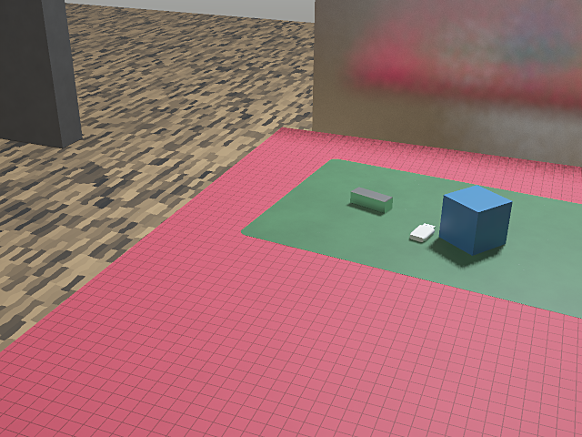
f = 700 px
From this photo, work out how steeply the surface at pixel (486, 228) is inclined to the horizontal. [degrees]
90°

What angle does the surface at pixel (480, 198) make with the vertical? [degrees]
90°

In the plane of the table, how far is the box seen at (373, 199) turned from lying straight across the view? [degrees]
38°

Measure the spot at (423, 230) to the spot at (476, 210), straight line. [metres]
0.082 meters

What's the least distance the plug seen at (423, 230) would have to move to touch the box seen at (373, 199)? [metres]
0.058 meters

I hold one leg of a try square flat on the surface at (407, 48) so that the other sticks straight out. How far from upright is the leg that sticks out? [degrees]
90°

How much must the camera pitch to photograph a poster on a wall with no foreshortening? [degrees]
26°

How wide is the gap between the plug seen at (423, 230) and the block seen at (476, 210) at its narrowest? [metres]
0.007 meters

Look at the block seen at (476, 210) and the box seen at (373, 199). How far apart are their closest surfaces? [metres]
0.086 meters

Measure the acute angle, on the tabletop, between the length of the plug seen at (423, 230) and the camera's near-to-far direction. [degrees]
34°

